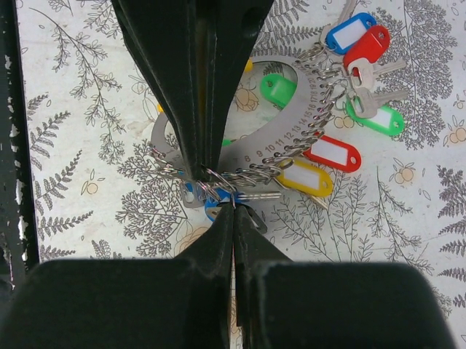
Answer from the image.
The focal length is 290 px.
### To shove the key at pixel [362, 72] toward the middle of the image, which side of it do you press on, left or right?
right

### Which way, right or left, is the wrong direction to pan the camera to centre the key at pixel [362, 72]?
left

